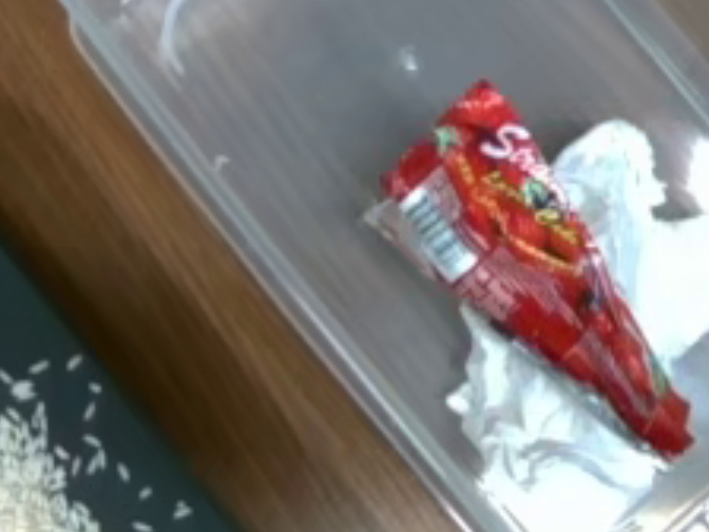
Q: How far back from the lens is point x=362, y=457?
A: ~15.4 inches
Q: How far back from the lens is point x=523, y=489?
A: ~13.5 inches
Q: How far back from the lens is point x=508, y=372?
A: ~14.0 inches
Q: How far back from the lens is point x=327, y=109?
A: ~15.9 inches
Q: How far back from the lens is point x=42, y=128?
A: ~15.9 inches
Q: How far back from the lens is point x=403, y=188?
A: ~13.8 inches
